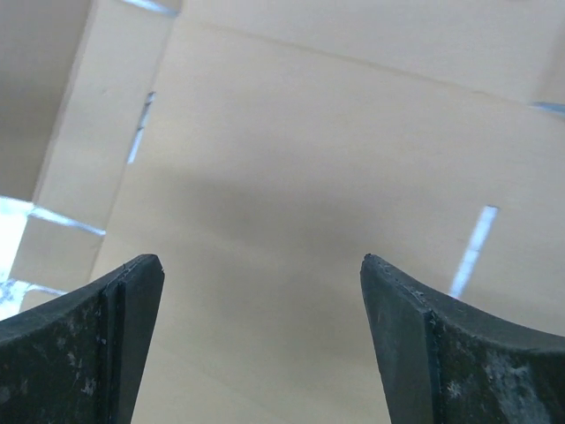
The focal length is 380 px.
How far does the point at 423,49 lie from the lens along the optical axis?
0.805ft

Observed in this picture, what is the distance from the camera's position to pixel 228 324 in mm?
274

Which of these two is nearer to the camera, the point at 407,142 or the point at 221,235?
the point at 407,142

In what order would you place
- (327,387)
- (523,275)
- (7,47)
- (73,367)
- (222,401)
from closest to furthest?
(73,367)
(523,275)
(327,387)
(222,401)
(7,47)

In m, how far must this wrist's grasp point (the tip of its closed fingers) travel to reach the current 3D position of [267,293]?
0.123

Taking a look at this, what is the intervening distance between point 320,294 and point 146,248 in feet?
0.463

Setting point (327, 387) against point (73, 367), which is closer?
point (73, 367)

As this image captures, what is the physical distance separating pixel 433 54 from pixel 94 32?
0.911 feet

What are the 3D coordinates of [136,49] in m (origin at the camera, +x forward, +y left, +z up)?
(0.312, 0.121, 0.134)

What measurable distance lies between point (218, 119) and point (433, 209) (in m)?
0.164

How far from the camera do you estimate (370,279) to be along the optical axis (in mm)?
136

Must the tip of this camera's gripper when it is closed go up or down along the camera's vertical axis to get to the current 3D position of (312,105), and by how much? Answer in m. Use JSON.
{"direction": "up", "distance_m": 0.093}

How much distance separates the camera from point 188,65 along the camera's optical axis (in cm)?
29.6

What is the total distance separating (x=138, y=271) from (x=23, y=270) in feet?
0.934

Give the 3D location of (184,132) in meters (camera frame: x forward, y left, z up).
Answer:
(0.293, 0.075, 0.061)

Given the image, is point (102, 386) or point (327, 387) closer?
point (102, 386)

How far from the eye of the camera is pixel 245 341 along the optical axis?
0.883 ft

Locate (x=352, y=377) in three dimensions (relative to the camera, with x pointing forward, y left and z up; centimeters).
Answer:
(24.6, -4.5, -10.7)

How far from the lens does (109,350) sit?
10.2cm

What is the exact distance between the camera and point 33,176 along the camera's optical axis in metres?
0.338

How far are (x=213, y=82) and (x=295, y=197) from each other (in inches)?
4.33

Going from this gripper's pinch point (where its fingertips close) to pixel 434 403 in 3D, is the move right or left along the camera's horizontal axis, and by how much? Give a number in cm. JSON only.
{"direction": "right", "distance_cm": 4.2}

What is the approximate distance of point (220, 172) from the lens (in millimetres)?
282

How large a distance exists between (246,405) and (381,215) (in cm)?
16.1

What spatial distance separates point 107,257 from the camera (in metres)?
0.308

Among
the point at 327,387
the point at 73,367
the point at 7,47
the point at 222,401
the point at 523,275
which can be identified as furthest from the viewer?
the point at 7,47

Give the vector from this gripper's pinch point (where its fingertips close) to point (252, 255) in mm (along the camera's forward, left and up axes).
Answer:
(122, 13, -11)
